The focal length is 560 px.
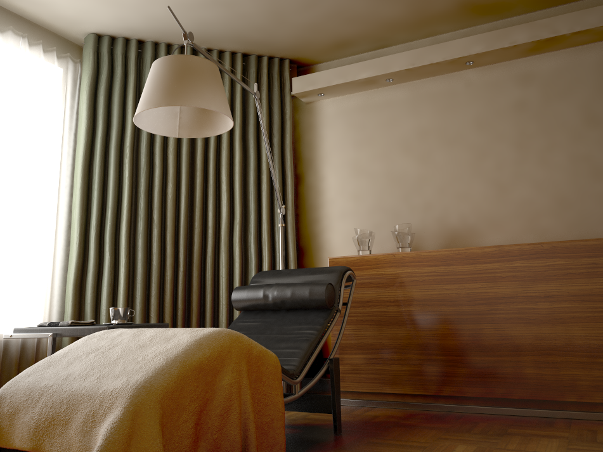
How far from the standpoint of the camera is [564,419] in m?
2.94

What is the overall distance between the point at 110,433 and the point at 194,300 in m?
2.30

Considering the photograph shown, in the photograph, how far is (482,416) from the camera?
3.06 m

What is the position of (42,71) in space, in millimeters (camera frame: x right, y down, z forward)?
(-1699, -1009, 3585)

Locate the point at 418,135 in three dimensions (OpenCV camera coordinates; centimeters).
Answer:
(83, -64, 393)

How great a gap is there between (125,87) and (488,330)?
2.85 m

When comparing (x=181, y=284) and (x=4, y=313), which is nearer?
(x=4, y=313)

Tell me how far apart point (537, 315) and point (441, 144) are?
52.5 inches

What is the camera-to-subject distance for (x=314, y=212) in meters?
4.24

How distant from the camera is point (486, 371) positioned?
10.3 feet

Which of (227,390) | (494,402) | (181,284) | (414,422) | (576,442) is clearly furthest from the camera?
(181,284)

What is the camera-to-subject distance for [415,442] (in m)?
2.51

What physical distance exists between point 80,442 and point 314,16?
293 centimetres

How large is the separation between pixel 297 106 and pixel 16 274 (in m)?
2.33

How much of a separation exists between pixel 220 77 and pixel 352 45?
184 cm

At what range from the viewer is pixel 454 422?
2.93 metres

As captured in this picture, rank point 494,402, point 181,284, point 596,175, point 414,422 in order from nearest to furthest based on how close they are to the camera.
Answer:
point 414,422, point 494,402, point 596,175, point 181,284

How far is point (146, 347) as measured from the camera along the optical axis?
1893 millimetres

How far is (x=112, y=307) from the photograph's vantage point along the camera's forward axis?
3601 mm

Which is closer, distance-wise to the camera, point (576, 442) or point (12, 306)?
point (576, 442)

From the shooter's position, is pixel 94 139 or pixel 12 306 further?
pixel 94 139

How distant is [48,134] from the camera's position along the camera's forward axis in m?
3.55

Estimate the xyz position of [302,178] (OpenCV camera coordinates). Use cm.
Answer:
(1, -37, 432)
